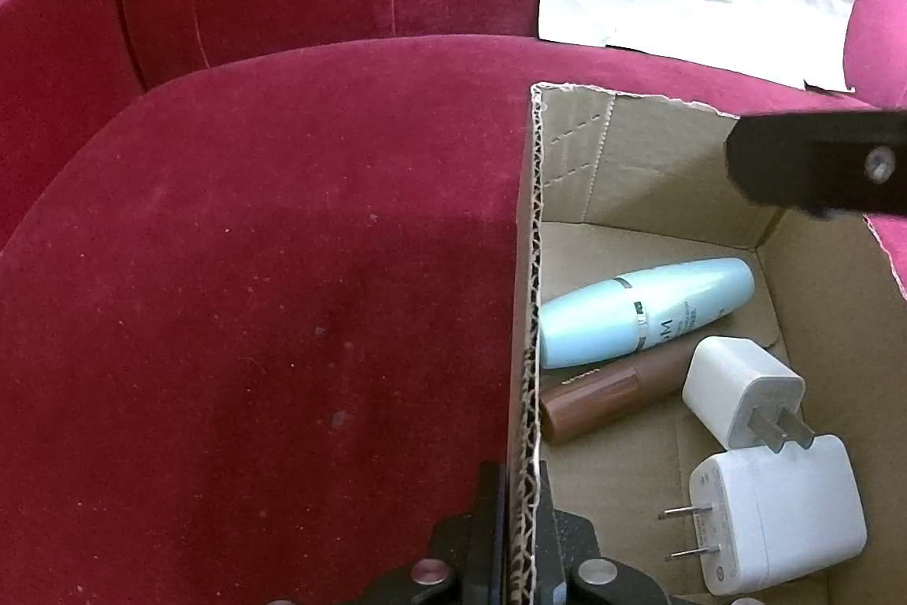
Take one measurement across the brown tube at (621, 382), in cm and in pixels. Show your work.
True size ~ 1.7 cm
Edge pixels: (614, 363), (633, 413)
Size in pixels = sqrt((633 - 614)**2 + (413 - 363)**2) = 53 px
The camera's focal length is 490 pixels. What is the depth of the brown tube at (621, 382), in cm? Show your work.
Depth = focal length * true size / size in pixels = 490 * 1.7 / 53 = 15.7 cm
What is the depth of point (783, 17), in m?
0.307
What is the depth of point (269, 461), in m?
0.144
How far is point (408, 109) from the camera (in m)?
0.255
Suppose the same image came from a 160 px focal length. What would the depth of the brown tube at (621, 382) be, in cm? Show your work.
Depth = focal length * true size / size in pixels = 160 * 1.7 / 53 = 5.1 cm
